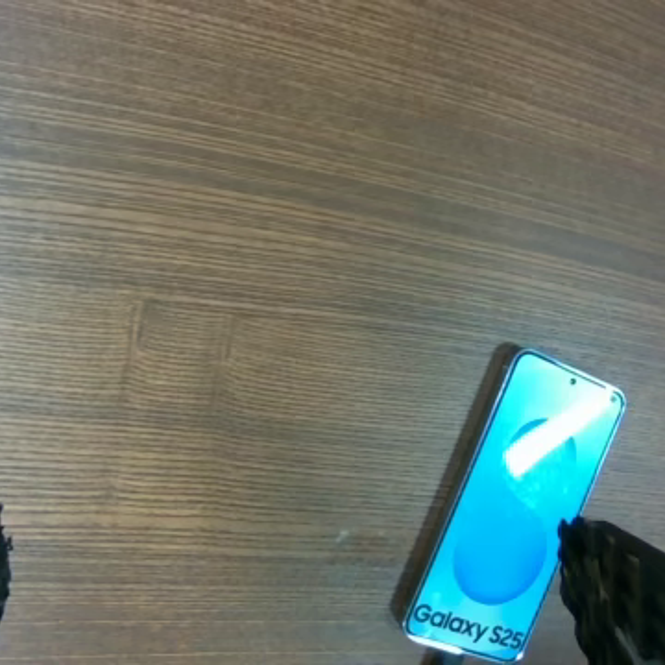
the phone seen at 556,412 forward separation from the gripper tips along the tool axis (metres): 0.171
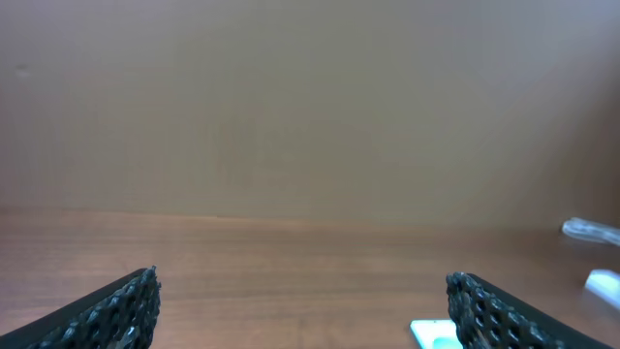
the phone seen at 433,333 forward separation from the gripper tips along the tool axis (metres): 0.196
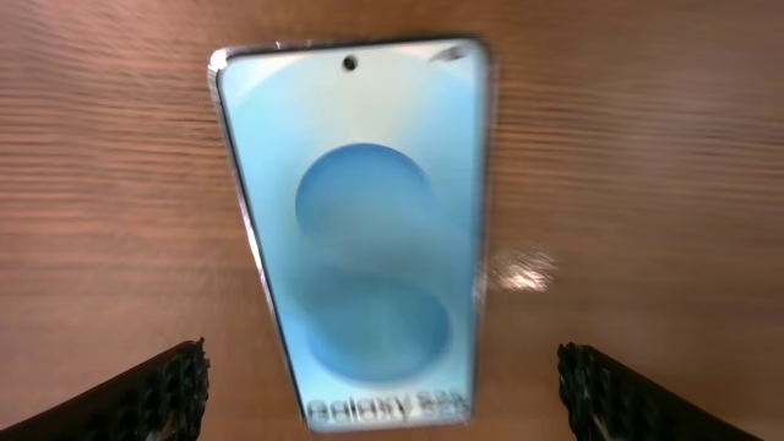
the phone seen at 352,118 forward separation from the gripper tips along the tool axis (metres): 0.035
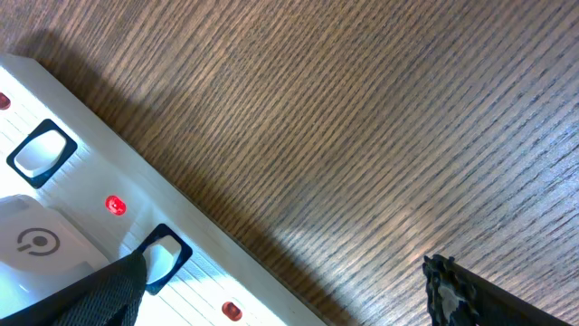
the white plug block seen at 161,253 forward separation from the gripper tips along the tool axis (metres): 0.006
